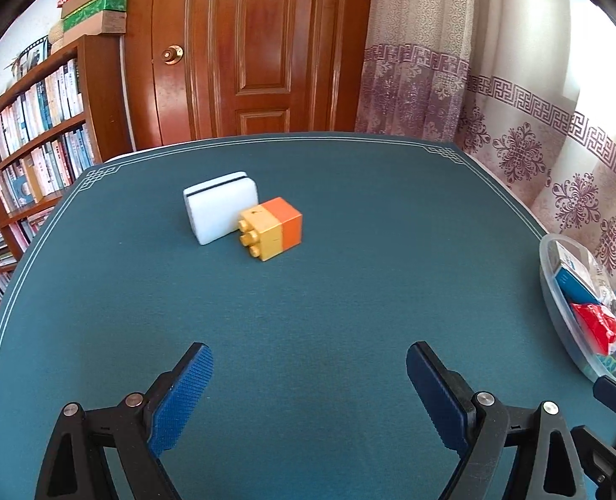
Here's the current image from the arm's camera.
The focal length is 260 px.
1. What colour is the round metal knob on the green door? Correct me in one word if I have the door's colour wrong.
Brown
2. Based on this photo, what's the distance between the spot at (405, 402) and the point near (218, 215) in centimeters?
approximately 19.8 centimetres
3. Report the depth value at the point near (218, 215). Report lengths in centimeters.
approximately 20.9 centimetres
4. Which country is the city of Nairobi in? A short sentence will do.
Nairobi is in Kenya.
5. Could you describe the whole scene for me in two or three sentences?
Two dark gripper fingers with blue inner pads reach over a dark teal surface, where a white block sits beside a yellow-and-orange one. A clear container holding a few packaged items is at the right edge. Behind the table are a wooden door, shelves of books and a patterned curtain.
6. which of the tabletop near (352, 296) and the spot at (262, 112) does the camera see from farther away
the spot at (262, 112)
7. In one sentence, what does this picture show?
A robot gripper is open over a teal table with two small blocks on it, in a room with bookshelves, a wooden door and a patterned curtain.
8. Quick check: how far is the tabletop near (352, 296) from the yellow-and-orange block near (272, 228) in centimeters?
approximately 7.8 centimetres
